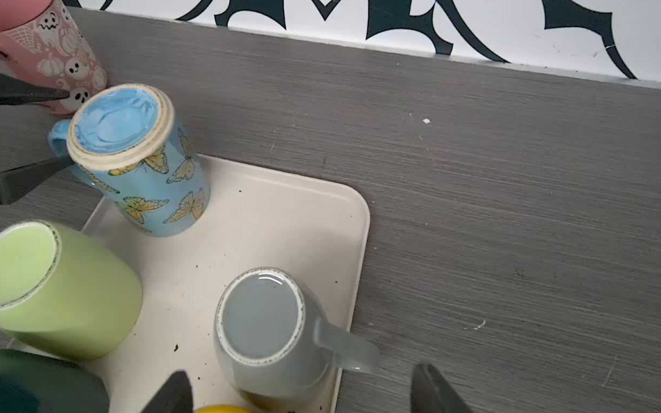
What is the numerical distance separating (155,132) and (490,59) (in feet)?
1.45

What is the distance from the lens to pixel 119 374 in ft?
0.97

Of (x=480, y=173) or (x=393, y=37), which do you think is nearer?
(x=480, y=173)

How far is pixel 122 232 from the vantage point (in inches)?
13.90

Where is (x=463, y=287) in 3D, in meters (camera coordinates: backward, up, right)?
(-0.330, -0.064, 0.113)

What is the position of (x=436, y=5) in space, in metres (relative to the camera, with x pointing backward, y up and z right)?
(-0.457, 0.244, 0.135)

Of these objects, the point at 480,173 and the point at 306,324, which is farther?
the point at 480,173

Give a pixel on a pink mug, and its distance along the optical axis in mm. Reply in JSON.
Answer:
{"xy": [31, 31], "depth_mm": 339}

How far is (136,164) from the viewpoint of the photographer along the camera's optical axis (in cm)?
26.7

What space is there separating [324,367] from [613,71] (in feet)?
1.65

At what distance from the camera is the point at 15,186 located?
0.849 ft

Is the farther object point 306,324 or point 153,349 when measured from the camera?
point 153,349

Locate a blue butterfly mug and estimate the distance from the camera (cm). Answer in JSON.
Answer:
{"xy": [142, 166], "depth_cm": 27.2}

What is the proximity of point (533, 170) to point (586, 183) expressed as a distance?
49 millimetres

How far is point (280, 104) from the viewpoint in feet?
1.43

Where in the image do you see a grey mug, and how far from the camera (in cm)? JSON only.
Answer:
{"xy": [265, 333], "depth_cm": 21.2}

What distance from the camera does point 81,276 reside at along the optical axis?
0.820ft

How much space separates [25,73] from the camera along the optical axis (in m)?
0.37

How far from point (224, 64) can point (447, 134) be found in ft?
0.99

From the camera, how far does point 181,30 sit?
1.676 ft
